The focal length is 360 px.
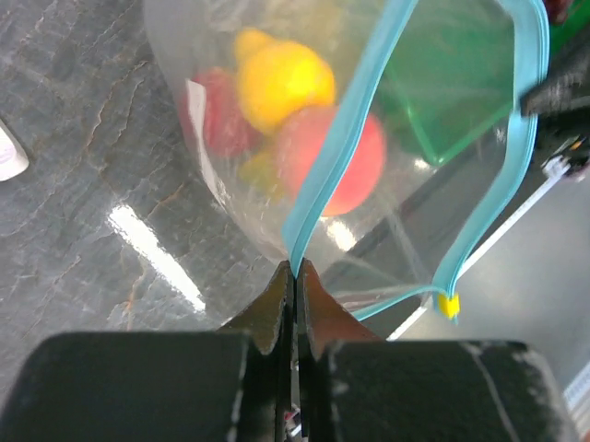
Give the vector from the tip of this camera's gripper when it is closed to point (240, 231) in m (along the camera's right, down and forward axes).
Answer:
(-0.065, -0.009, 0.251)

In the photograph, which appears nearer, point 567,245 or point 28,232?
point 28,232

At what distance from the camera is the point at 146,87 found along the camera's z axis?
35.1 centimetres

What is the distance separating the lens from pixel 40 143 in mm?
328

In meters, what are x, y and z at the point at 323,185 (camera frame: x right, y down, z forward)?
(0.006, -0.010, 0.097)

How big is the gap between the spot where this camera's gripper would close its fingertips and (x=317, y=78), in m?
0.11

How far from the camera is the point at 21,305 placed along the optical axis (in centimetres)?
34.0

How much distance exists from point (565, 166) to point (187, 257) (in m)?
0.57

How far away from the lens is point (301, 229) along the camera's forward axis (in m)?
0.10

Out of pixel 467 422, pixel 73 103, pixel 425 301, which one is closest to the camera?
pixel 467 422

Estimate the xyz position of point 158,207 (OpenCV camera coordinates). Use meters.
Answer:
(-0.145, -0.015, 0.369)

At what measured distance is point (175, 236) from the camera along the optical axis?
1.240ft

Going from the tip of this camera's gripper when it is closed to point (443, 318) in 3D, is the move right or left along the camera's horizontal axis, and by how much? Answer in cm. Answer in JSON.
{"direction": "right", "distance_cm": 20.5}

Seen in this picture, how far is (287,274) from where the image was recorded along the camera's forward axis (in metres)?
0.13

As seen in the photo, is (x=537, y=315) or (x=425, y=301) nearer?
(x=425, y=301)

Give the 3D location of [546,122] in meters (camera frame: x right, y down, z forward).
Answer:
(0.354, -0.144, 0.515)

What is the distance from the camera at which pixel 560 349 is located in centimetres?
60.3

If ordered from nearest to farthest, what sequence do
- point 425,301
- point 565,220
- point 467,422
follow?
1. point 467,422
2. point 425,301
3. point 565,220

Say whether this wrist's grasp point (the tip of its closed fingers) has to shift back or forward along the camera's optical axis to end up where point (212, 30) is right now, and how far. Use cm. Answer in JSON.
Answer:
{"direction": "forward", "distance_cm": 11.1}

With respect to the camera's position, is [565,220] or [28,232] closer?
[28,232]

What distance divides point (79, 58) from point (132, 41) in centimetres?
4.9

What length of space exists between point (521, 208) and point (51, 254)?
1.968 ft

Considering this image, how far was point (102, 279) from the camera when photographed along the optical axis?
36.0cm

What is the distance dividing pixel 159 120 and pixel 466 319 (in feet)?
1.58

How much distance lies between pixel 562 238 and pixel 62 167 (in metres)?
0.69

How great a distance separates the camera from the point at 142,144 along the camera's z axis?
1.170ft

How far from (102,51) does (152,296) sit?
0.800 ft
